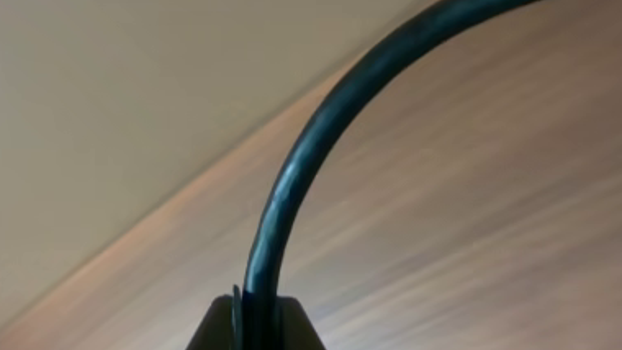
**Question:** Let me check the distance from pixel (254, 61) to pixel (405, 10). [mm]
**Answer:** 160 mm

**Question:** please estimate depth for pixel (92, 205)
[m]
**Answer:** 0.632 m

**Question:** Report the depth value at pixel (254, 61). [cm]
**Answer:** 52.7 cm

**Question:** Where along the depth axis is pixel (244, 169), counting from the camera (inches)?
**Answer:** 23.7 in

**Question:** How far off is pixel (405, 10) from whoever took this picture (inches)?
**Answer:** 21.0 in

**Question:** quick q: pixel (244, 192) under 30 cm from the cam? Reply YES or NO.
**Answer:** NO

